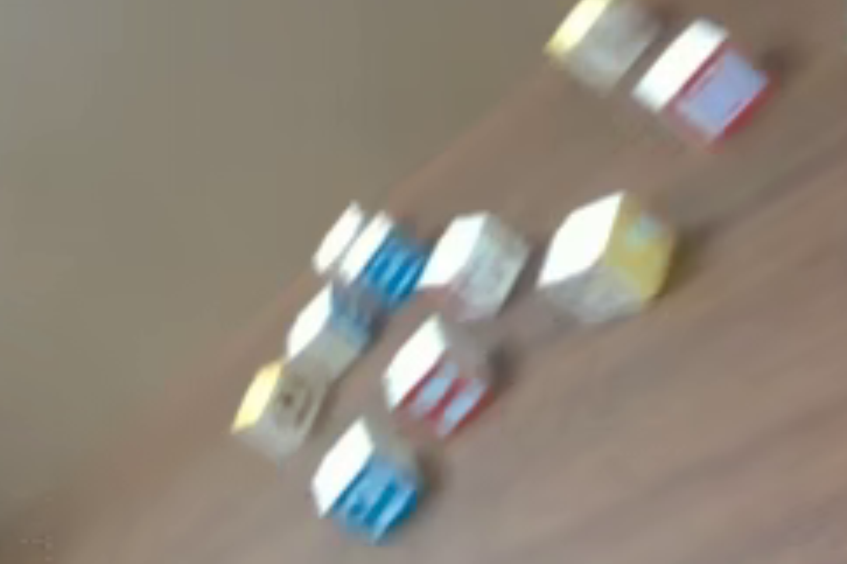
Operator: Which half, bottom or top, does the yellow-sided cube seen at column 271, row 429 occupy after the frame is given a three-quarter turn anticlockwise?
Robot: top
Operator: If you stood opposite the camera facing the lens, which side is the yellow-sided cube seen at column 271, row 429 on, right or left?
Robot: right
